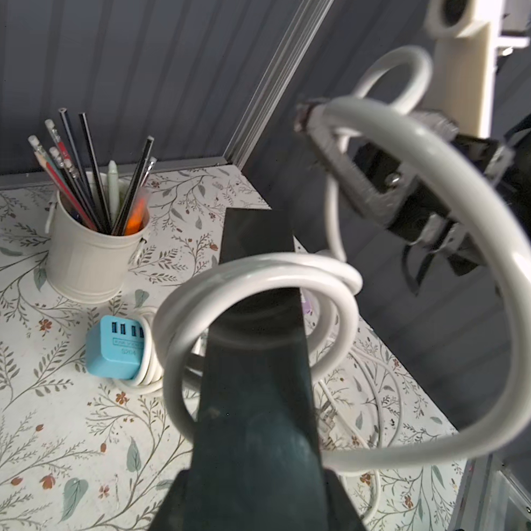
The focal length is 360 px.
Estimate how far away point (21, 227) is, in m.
0.45
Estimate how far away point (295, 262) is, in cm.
11.5
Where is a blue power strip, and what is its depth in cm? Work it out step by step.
Position in the image: (115, 339)
Edges: (86, 343), (142, 351)
Size in pixels = sqrt((142 - 86)^2 + (351 - 343)^2) = 57 px
Actual size: about 5.4 cm
Depth = focal length * actual size / size in pixels = 360 * 5.4 / 57 = 34.1 cm
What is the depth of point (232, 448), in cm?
8.2
